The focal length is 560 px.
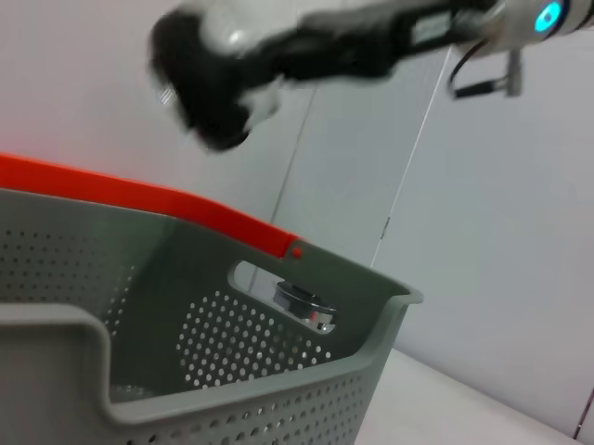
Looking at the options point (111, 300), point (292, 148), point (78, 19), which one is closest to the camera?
point (78, 19)

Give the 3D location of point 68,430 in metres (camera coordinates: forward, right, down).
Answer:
(0.174, -0.068, 0.063)

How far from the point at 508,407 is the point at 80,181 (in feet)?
2.353

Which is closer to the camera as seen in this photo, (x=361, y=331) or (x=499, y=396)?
(x=361, y=331)

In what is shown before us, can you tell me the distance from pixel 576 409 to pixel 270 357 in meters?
0.582

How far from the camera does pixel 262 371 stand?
0.469 m

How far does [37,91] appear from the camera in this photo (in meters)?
0.398

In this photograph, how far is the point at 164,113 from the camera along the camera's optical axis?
1.623 ft

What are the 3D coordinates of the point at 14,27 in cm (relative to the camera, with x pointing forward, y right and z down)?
(37.1, -18.0, -13.0)

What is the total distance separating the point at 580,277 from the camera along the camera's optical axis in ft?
2.753

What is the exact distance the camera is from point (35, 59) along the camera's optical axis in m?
0.390

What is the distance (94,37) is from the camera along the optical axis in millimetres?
418

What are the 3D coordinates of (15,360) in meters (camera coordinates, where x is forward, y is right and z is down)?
(0.152, -0.074, 0.036)

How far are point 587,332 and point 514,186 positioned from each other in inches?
9.48

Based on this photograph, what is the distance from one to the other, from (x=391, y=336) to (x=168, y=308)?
0.769 ft

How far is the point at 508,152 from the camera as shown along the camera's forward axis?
910mm

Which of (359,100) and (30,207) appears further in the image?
(359,100)

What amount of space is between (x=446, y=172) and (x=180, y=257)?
59.0 centimetres

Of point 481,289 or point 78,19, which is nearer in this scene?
point 78,19

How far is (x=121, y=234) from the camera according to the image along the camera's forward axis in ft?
1.551

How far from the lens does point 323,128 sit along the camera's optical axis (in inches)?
28.25

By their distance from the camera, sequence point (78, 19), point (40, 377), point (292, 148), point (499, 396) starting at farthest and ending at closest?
point (499, 396) → point (292, 148) → point (78, 19) → point (40, 377)

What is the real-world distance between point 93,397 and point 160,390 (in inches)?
14.18
